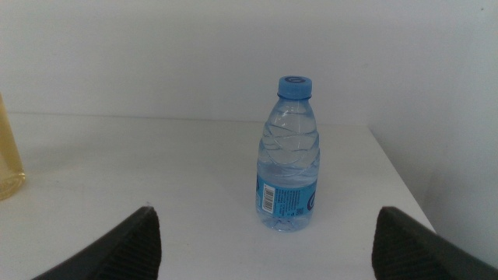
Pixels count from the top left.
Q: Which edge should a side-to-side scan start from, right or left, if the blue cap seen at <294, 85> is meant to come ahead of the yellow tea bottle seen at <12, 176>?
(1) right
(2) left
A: (1) right
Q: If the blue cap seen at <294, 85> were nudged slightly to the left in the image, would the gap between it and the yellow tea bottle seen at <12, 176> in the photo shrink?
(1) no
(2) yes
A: (2) yes
